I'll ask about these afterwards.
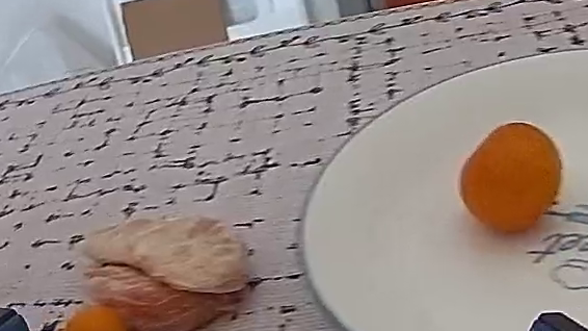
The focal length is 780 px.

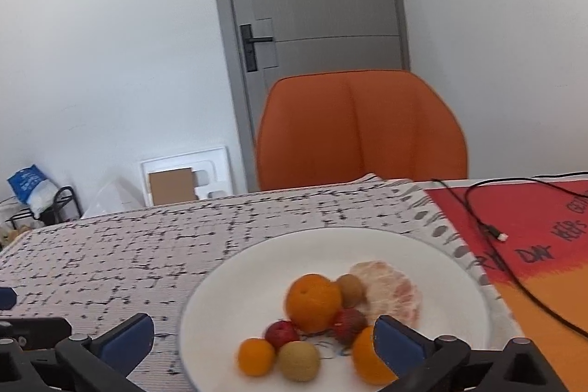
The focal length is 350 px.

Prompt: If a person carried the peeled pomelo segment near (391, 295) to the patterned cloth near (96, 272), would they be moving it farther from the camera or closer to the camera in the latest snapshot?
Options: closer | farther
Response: farther

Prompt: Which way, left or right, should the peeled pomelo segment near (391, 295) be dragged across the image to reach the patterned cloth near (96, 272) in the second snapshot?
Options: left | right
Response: left

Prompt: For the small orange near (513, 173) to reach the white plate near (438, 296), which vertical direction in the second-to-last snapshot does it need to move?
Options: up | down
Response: down

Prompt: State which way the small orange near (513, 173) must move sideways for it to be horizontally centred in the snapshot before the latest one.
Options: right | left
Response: left

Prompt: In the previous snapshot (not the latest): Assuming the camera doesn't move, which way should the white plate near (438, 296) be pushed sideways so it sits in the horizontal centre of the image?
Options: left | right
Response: left

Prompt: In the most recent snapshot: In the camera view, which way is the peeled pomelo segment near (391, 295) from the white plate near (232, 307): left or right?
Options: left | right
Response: right

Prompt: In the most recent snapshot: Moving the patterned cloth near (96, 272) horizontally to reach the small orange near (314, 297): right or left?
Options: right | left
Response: right

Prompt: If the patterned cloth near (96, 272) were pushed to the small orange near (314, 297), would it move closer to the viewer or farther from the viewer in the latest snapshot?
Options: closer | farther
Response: closer

